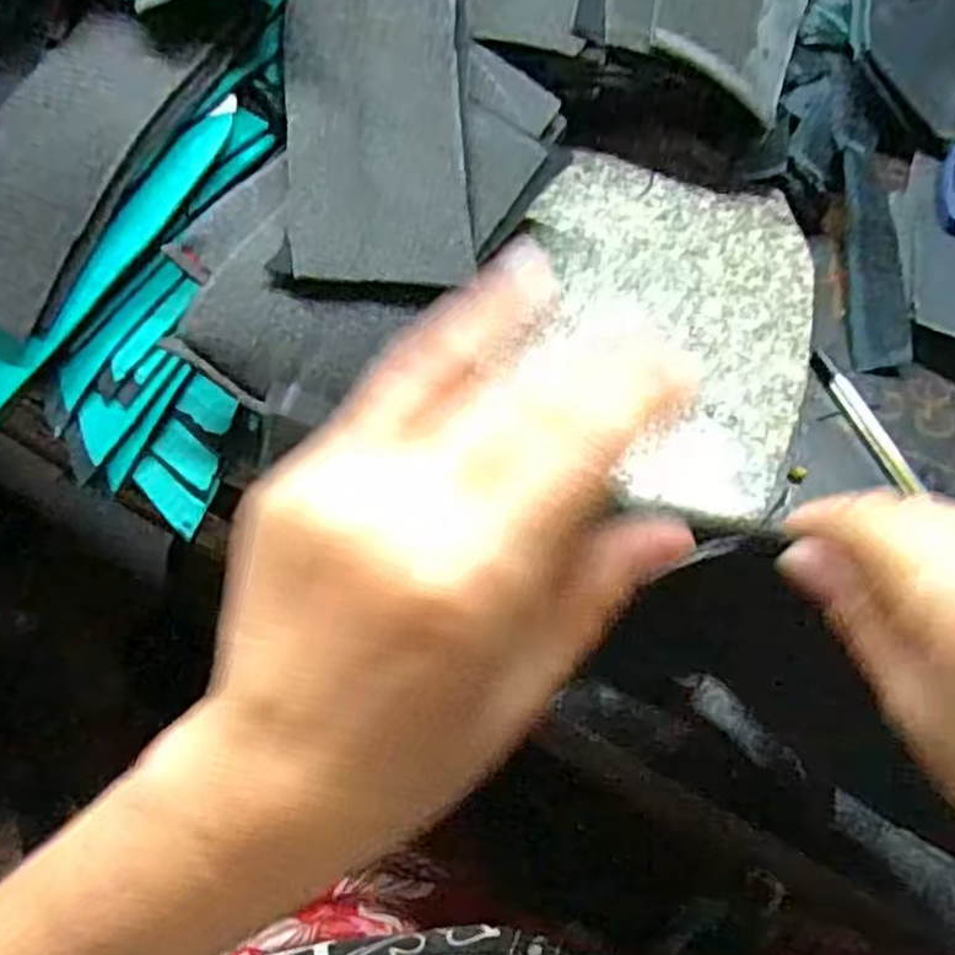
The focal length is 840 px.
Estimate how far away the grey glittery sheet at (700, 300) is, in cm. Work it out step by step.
Edges: (669, 177), (669, 514)
Real span ≈ 16.2 cm
Span in the image = 514 − 177 = 337 px
Distance = focal length × real span / span in the image = 840 × 16.2 / 337 = 40.4 cm
